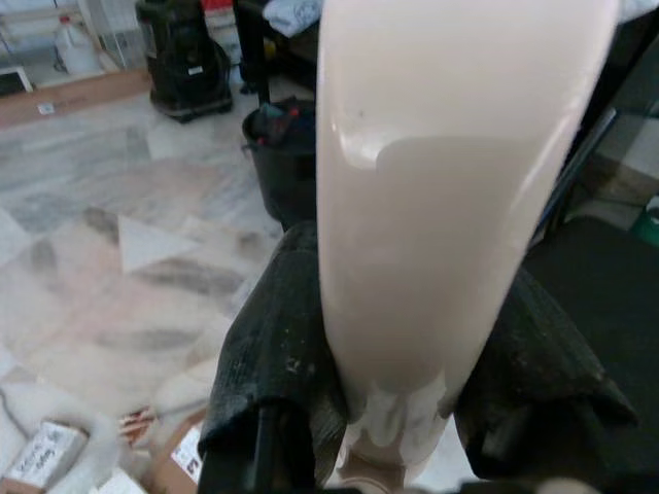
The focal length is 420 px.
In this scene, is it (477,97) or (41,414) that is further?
(41,414)

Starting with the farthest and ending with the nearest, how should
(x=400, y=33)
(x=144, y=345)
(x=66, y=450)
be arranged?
(x=144, y=345) → (x=66, y=450) → (x=400, y=33)

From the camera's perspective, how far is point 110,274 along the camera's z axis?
3.563 ft

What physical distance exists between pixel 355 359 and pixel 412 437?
0.96 inches

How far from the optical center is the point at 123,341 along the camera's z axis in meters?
0.94

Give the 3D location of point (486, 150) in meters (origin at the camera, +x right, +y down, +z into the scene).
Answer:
(0.024, -0.014, 0.065)

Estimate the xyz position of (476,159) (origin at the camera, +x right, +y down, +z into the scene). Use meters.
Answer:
(0.023, -0.013, 0.066)

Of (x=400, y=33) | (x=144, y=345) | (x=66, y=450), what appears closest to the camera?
(x=400, y=33)

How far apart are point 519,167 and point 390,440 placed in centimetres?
5.1

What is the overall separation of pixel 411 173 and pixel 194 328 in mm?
977

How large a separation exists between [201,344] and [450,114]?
95.7 cm

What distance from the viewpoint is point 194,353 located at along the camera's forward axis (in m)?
0.92

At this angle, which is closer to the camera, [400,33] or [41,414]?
[400,33]

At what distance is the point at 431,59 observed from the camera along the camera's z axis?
0.06 m

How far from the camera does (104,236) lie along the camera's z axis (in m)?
1.19

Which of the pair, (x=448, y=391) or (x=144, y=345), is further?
(x=144, y=345)

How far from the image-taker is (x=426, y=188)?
2.70 inches

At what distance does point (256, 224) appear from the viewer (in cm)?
121.1

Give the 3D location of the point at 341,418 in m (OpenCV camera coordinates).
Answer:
(0.002, 0.027, 0.065)

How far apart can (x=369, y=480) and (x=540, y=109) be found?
0.07m

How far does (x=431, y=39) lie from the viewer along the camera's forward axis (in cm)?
6.1

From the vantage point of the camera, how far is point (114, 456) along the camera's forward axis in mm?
778
